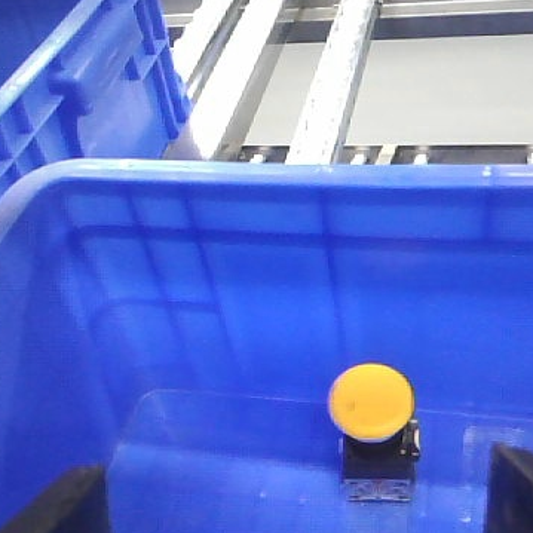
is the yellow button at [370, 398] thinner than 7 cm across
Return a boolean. True
